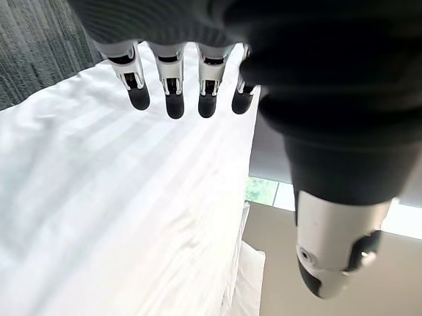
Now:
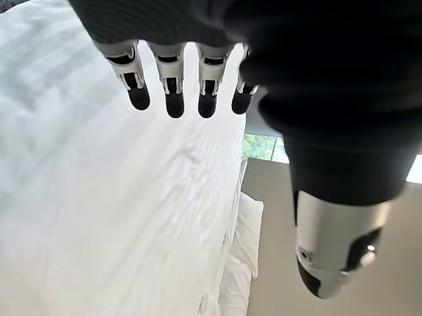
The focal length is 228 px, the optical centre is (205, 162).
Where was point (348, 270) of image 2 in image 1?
on the gripper
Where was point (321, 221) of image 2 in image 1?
on the gripper
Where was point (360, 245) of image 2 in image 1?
on the gripper
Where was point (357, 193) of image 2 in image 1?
on the gripper
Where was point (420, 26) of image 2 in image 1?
on the gripper
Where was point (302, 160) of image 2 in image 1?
on the gripper
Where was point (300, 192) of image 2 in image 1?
on the gripper
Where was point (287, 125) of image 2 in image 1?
on the gripper
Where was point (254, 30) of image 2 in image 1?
on the gripper
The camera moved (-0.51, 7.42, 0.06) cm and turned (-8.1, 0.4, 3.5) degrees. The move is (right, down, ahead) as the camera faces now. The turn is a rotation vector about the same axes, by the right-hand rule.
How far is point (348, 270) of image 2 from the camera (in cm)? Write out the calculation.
Match in image 1: it moves with the camera, so can't triangulate
Estimated depth ≈ 7.9 cm
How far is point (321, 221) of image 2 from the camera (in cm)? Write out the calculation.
Match in image 1: it moves with the camera, so can't triangulate
Estimated depth ≈ 7.4 cm
